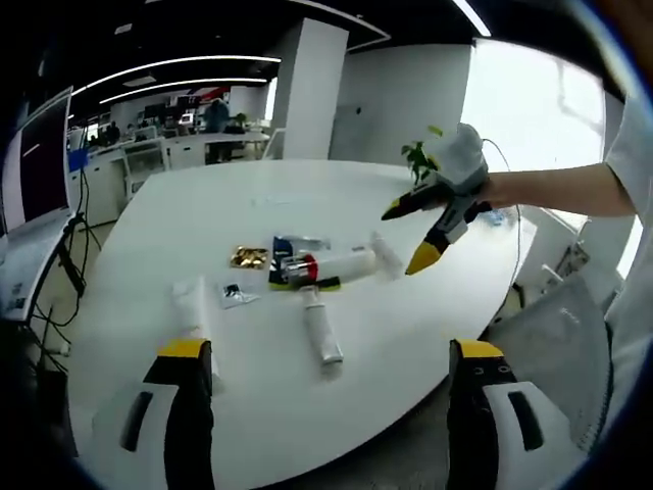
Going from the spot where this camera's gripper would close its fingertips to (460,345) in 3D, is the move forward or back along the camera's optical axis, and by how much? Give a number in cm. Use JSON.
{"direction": "back", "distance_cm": 3.2}

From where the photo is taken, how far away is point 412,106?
230.7cm

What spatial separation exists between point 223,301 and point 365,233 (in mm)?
361

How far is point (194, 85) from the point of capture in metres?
3.420

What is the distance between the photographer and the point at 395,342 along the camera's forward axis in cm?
27.0

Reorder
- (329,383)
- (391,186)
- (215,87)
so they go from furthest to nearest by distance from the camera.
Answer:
(215,87) → (391,186) → (329,383)

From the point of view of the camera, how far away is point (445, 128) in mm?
2074

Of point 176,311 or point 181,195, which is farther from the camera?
point 181,195

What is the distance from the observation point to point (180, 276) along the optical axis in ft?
0.993

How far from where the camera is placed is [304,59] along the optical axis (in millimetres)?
2019

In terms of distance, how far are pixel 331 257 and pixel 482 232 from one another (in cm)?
69.0

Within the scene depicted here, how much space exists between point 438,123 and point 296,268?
274.6cm

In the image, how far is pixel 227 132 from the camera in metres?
2.566

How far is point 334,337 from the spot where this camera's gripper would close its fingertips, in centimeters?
13.1

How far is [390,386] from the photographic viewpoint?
21.2 cm

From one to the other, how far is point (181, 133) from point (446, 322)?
433.2 centimetres

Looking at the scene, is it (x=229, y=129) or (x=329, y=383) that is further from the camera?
(x=229, y=129)

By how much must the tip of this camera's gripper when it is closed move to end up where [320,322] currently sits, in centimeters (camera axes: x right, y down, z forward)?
(-1.0, 4.5, 13.2)

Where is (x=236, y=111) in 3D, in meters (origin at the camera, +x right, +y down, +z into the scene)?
(-2.457, -3.460, 4.447)

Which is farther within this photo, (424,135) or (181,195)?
(424,135)

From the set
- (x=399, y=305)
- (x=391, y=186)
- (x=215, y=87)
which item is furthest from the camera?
(x=215, y=87)

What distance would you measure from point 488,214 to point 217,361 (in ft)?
3.783

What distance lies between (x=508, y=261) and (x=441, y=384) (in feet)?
1.796

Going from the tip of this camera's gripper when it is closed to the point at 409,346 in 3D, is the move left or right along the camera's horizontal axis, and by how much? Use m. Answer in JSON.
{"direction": "right", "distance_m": 0.113}

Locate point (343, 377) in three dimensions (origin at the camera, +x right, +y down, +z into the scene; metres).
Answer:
(0.015, 0.154, 0.219)

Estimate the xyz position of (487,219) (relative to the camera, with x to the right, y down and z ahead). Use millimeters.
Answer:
(768, -123, 855)

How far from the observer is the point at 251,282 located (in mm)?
329
